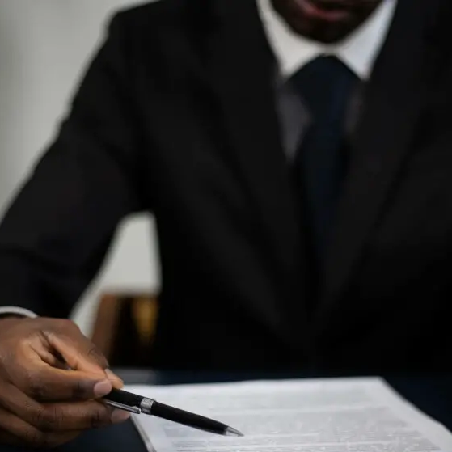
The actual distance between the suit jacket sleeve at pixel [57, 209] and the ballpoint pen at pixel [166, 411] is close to 345 mm.
